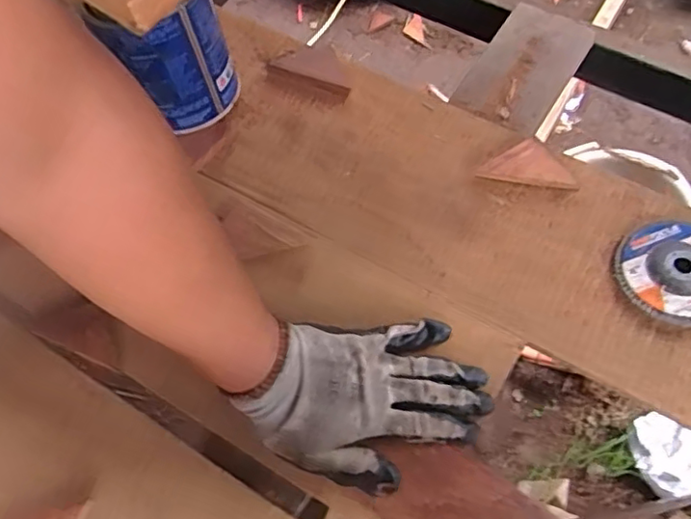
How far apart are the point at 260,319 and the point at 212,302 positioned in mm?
49

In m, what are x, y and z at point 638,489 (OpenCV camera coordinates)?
(0.518, 0.406, 1.069)

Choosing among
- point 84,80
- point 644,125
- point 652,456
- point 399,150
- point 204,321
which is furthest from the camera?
point 644,125

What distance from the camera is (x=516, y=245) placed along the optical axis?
523 millimetres

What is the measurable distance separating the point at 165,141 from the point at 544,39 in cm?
48.5

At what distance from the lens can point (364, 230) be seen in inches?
21.27

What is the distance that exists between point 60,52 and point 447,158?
15.35 inches

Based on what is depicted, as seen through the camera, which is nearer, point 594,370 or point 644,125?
point 594,370

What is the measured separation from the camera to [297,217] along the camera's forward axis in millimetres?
551

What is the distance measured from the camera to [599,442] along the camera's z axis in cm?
113.1

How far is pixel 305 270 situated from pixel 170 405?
0.157 metres

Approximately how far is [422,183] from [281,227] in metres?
0.134

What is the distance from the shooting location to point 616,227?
1.715ft

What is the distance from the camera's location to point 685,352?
1.549 feet

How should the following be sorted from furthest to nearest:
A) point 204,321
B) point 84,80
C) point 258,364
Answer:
1. point 258,364
2. point 204,321
3. point 84,80

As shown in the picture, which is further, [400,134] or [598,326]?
[400,134]

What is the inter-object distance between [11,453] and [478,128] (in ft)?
1.568

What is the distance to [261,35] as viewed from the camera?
2.146 ft

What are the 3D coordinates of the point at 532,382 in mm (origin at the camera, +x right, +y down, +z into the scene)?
(369, 242, 1195)

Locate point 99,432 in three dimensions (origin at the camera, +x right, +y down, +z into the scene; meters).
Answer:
(-0.192, 0.135, 0.474)

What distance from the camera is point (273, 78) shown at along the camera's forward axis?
0.628 metres

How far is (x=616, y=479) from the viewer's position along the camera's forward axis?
1.085 metres

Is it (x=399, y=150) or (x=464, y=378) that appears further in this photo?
(x=399, y=150)
